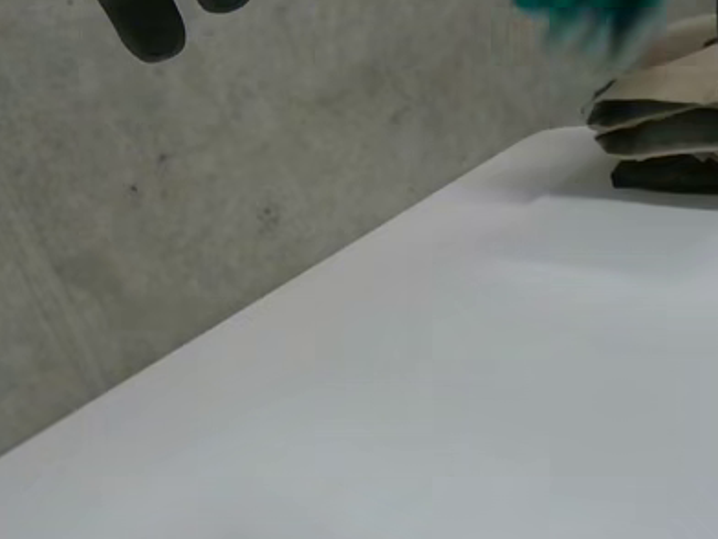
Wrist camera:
The extra depth of point x=451, y=363 over point x=687, y=484 is 16.9 cm.
The z-distance from the camera to point x=625, y=127 is 59.5 cm.
Point x=554, y=184 and point x=594, y=505 sit about 47.5 cm from each other.
Point x=594, y=505 is at a depth of 33.4 cm.
Judging by eye, point x=554, y=184 is 75.2 cm from the camera.
